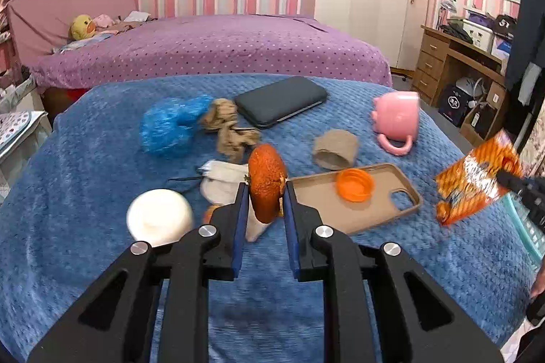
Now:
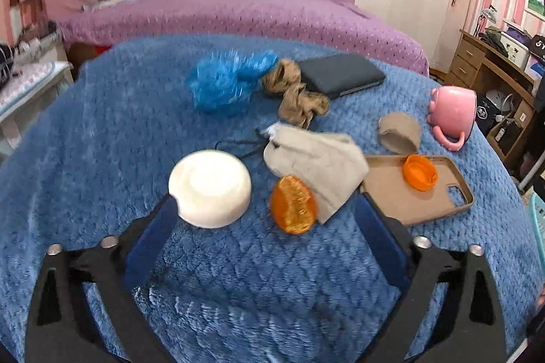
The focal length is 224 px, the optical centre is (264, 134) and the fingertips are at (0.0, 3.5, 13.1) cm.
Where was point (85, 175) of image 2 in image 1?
[66, 217]
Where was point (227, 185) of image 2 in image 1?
[170, 217]
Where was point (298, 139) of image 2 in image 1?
[228, 172]
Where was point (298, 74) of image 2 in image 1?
[233, 111]
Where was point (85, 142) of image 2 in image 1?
[64, 189]
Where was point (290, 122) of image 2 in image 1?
[226, 156]
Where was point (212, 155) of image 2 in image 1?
[158, 193]
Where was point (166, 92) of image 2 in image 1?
[126, 140]
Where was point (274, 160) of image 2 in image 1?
[210, 192]
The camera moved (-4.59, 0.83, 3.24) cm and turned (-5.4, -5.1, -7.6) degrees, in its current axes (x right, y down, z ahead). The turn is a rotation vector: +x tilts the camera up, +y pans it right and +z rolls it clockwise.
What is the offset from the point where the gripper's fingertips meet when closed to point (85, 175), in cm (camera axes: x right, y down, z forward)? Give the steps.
In image 1: (66, 217)
Lens distortion: too large to triangulate
Depth by eye: about 14.2 cm
Right of the camera: about -15.2 cm
Down from the camera: about 3.5 cm
From the fingertips = (right, down, depth) - fingertips = (-15.2, 3.5, 14.2) - (0.0, 3.5, 13.1) = (-15.2, 0.0, 1.1) cm
Would closing now pinch that exact spot? no
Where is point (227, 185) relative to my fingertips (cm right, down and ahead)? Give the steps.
In image 1: (170, 217)
Lens distortion: too large to triangulate
Depth by eye: about 14.3 cm
Right of the camera = (x - centre x) * depth / focal length = (227 - 264) * 14.3 / 224 = -2.4 cm
Down from the camera = (y - centre y) * depth / focal length = (185 - 134) * 14.3 / 224 = 3.3 cm
From the fingertips = (right, down, depth) - fingertips = (-2.4, 3.3, 14.3) - (0.0, 3.5, 13.1) = (-2.4, -0.2, 1.2) cm
Would closing now pinch that exact spot? maybe
